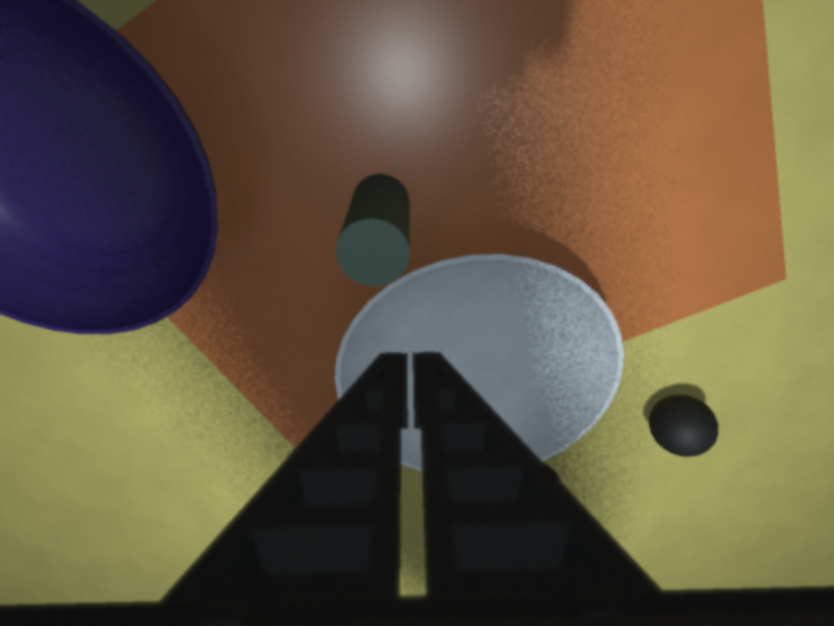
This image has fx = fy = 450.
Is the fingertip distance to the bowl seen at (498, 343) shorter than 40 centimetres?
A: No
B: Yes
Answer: B
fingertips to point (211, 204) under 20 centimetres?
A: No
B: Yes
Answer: B
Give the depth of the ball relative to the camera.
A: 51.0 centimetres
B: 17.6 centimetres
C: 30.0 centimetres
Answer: C
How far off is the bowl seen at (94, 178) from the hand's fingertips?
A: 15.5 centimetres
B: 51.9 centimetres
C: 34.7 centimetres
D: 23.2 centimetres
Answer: D
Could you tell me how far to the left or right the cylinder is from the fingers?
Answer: 1.4 centimetres left
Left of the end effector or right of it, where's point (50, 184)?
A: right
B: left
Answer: B
